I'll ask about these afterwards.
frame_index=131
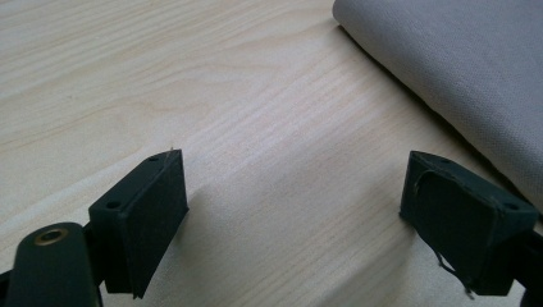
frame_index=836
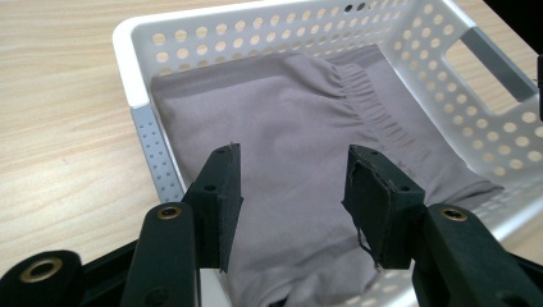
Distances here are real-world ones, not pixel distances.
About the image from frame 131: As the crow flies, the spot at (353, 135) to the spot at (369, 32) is 4.7 cm.
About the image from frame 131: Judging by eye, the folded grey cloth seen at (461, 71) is 10.0 cm from the camera.
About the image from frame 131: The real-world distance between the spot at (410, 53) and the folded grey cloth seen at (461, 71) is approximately 1.9 cm.
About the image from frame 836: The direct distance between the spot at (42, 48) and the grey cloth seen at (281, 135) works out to 22.6 cm.
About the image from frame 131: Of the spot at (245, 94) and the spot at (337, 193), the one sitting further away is the spot at (245, 94).
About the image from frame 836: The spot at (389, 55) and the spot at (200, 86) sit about 23.2 cm from each other.
